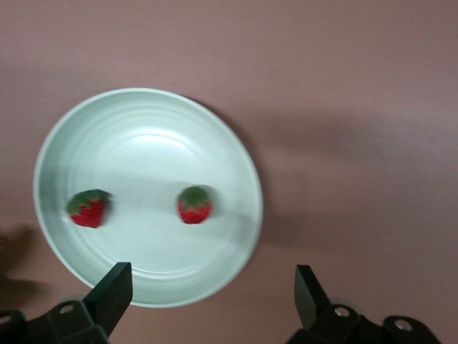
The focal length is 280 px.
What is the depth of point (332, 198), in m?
0.25
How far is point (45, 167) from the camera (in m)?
0.24
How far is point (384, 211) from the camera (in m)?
0.25
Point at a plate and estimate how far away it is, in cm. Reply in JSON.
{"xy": [143, 143], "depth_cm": 24.7}
